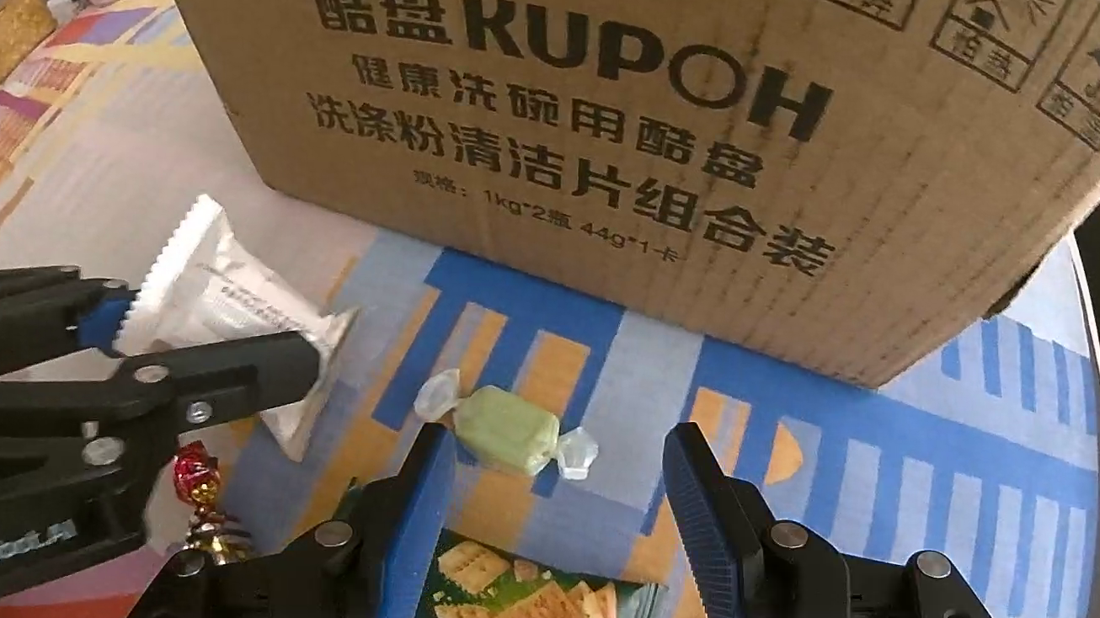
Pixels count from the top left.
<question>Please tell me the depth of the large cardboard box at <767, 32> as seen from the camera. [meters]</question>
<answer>0.065 m</answer>
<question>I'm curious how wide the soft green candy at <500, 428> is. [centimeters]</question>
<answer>1.9 cm</answer>
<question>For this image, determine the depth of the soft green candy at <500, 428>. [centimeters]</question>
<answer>12.6 cm</answer>
